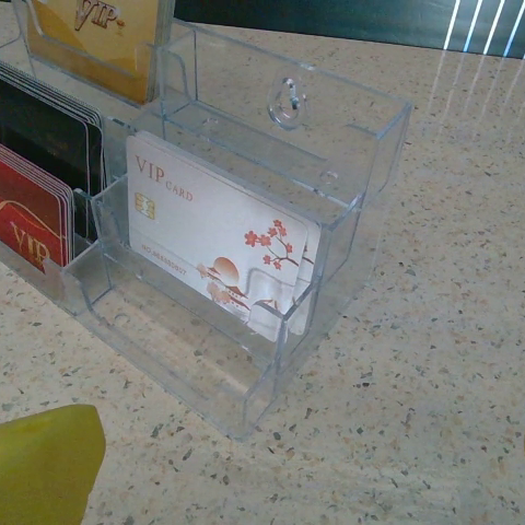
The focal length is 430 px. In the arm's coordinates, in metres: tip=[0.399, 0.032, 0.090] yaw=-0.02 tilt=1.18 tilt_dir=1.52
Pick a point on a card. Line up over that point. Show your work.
Card: at (229, 243)
Where the gripper would land: (299, 510)
Gap right in the picture ~ -0.029 m
Gap up in the picture ~ 0.075 m
Picture right, in the arm's axes = (cos(yaw), sin(yaw)) = (cos(-0.02), sin(-0.02)) = (1.000, -0.020)
Picture up, in the arm's axes = (-sin(yaw), cos(yaw)) = (0.020, 1.000)
Move = gap right * picture right + gap up * picture up = -0.029 * (1.000, -0.020) + 0.075 * (0.020, 1.000) = (-0.028, 0.076) m
New position = tip + move = (0.399, 0.032) + (-0.028, 0.076) = (0.371, 0.108) m
Length of the move = sqrt((-0.028)**2 + 0.076**2) = 0.081 m
Lined up to begin with (within 0.02 m)? 0.081 >= 0.02, so no
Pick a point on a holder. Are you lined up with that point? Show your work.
Holder: at (296, 133)
Where the gripper would land: (299, 510)
Gap right in the picture ~ -0.004 m
Gap up in the picture ~ 0.235 m
Picture right, in the arm's axes = (cos(yaw), sin(yaw)) = (cos(-0.02), sin(-0.02)) = (1.000, -0.020)
Picture up, in the arm's axes = (-sin(yaw), cos(yaw)) = (0.020, 1.000)
Move = gap right * picture right + gap up * picture up = -0.004 * (1.000, -0.020) + 0.235 * (0.020, 1.000) = (0.001, 0.235) m
New position = tip + move = (0.399, 0.032) + (0.001, 0.235) = (0.400, 0.267) m
Length of the move = sqrt(0.001**2 + 0.235**2) = 0.235 m
Lined up (within 0.02 m)? 0.235 >= 0.02, so no
